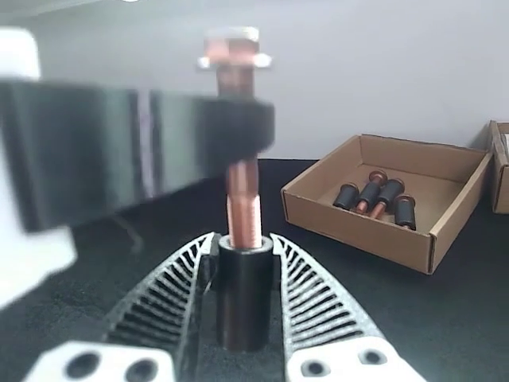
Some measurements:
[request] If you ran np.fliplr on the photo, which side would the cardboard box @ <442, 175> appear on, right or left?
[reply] left
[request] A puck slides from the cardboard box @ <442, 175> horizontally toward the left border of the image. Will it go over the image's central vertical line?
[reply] yes
